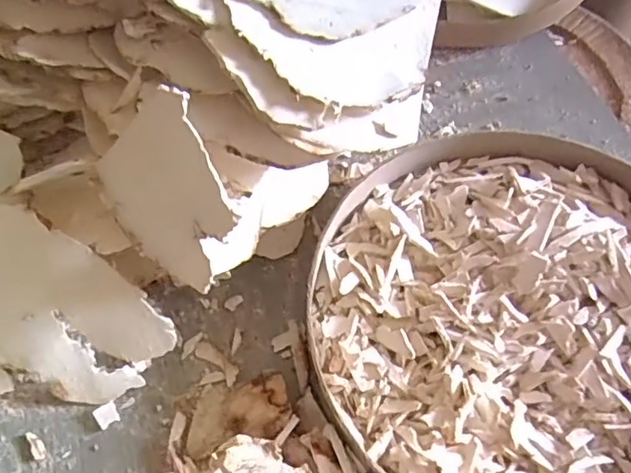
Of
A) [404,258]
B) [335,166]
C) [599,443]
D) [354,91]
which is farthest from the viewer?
[335,166]

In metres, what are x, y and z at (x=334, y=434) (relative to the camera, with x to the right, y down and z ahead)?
(0.012, 0.124, 0.353)

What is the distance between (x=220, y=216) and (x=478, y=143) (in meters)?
0.247

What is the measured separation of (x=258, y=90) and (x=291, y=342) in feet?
0.614

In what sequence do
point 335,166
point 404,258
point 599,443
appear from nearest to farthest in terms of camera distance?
point 599,443 < point 404,258 < point 335,166

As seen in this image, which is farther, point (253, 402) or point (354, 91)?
point (253, 402)

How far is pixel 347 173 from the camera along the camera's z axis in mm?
488

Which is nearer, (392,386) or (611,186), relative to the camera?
(392,386)

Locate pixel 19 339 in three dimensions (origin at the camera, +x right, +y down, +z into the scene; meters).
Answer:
(-0.197, 0.069, 0.384)

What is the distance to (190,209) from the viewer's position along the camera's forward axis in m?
0.337

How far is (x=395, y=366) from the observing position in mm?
380

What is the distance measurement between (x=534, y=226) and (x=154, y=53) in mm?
286

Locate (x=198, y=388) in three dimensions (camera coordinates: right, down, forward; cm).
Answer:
(-8.2, 10.6, 39.8)

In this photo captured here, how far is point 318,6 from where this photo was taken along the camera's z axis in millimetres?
335

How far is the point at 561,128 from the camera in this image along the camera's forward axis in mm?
506

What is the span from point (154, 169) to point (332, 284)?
153 millimetres

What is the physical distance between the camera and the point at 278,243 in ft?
1.477

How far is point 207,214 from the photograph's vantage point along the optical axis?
1.095 ft

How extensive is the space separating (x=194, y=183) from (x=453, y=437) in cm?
22.1

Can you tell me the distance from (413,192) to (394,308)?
0.105 meters

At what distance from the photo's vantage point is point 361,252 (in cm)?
42.6

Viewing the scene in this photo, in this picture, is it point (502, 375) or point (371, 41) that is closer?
point (371, 41)

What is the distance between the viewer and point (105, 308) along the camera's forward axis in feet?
1.252
